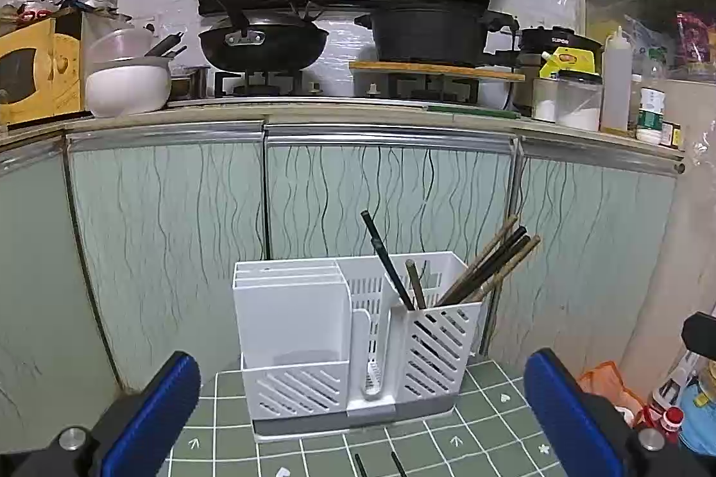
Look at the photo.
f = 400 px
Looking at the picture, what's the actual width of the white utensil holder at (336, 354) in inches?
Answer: roughly 9.5 in
